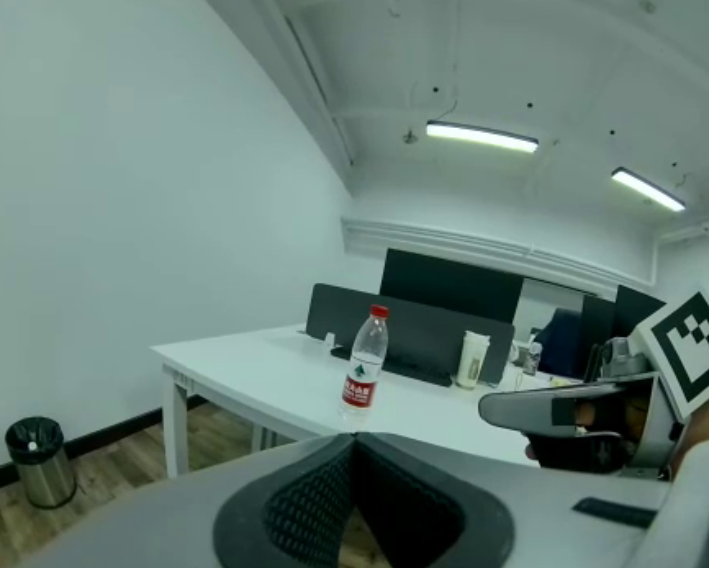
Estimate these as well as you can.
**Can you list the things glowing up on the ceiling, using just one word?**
Lights

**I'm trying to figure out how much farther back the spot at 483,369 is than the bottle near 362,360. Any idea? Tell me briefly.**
40 centimeters behind.

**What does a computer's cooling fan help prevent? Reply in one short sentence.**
It helps prevent the computer's parts from overheating.

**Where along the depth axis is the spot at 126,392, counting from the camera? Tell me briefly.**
Maybe 94 centimeters.

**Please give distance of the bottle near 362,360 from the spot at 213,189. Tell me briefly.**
I'd say 152 centimeters.

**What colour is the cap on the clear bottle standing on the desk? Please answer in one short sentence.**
The bottle's cap is red.

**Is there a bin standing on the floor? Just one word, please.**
Yes

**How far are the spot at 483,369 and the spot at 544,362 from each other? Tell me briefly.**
Around 95 centimeters.

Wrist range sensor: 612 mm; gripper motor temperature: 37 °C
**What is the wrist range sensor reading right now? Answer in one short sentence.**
The wrist range sensor is reading 612 mm.

